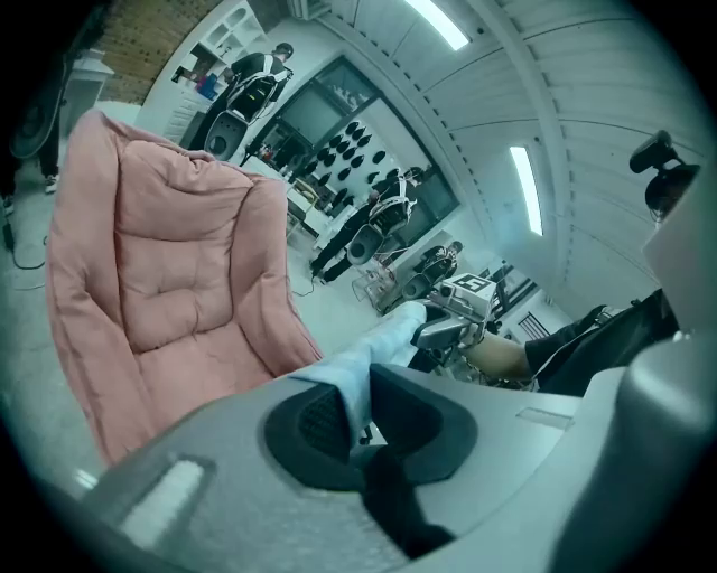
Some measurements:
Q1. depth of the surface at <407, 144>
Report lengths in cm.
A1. About 259 centimetres.

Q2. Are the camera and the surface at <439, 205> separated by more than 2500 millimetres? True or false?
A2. true

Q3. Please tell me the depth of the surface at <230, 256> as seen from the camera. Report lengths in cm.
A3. The surface at <230, 256> sits about 48 centimetres away.

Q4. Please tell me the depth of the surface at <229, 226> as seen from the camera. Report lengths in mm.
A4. Its depth is about 442 millimetres.

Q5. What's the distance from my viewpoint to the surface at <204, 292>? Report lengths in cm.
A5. Approximately 41 centimetres.

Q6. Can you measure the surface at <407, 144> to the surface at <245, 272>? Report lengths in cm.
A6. Looks like 347 centimetres.

